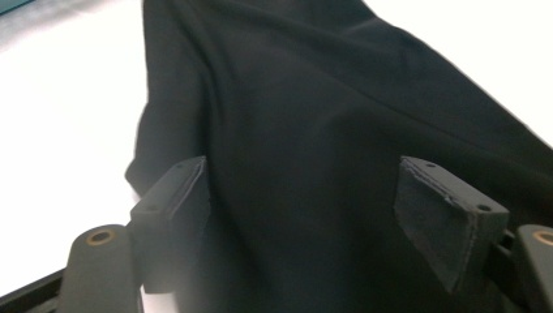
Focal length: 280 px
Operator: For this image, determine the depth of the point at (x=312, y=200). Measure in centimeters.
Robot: Close to 13.8 cm.
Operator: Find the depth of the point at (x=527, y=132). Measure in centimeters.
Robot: The point at (x=527, y=132) sits about 15.7 cm away.
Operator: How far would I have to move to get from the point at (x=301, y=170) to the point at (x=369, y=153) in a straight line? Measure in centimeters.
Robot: Somewhere around 3.9 cm.
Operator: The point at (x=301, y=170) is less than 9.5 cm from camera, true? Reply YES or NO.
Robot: NO.
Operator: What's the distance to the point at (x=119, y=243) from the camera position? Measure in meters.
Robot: The depth is 0.060 m.
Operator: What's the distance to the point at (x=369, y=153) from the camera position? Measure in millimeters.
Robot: Roughly 157 mm from the viewpoint.
